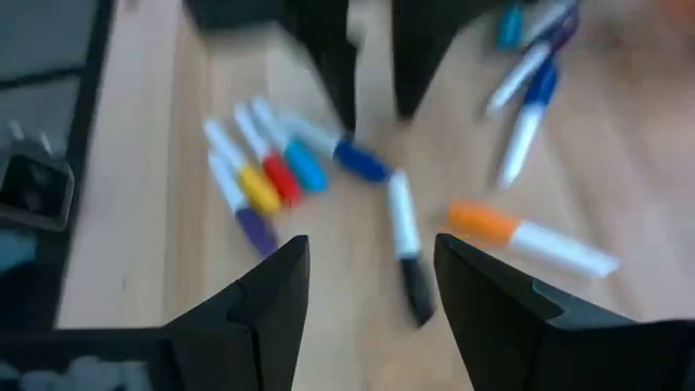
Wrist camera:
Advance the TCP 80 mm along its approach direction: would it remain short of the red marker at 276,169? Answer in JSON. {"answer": true}
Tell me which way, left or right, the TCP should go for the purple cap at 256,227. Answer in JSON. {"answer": "left"}
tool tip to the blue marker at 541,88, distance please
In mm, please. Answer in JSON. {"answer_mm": 178}
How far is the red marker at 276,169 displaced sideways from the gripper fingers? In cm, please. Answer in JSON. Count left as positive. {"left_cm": 5.4}
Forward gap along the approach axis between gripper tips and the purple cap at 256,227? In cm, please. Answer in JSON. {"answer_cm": 9.5}
